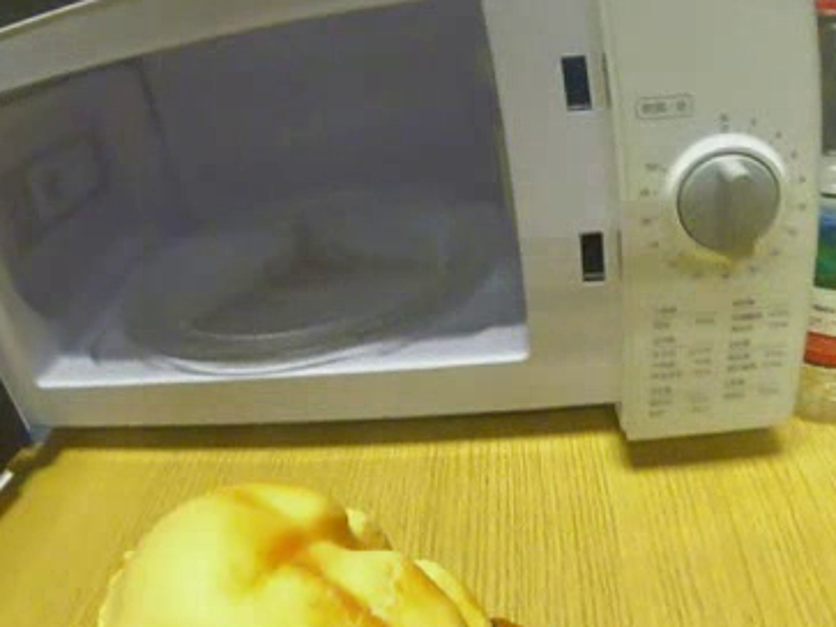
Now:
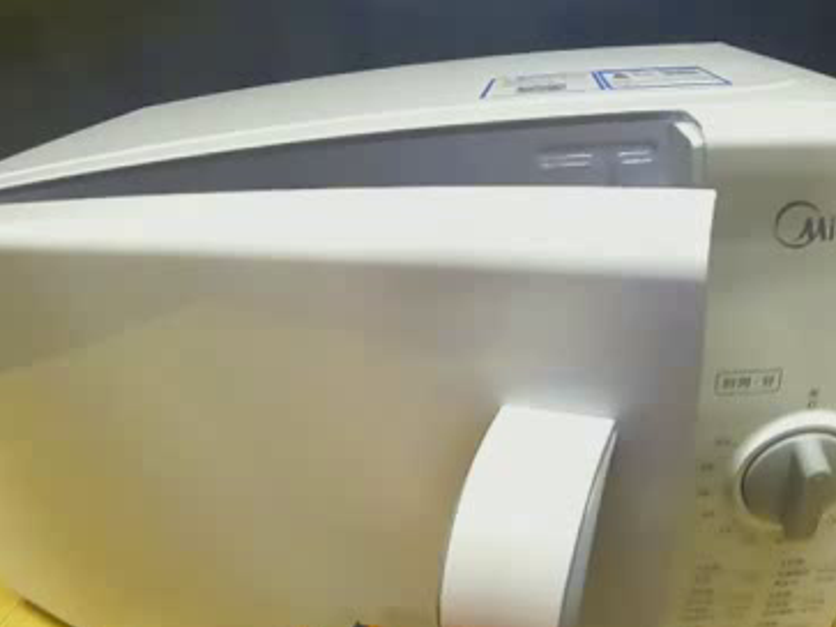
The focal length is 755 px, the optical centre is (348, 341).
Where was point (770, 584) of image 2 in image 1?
[727, 330]
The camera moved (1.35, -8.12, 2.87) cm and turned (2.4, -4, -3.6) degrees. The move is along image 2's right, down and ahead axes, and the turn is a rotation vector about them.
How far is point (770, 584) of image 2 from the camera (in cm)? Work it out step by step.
Match in image 1: (727, 330)
Lens distortion: too large to triangulate
Depth: about 22.2 cm
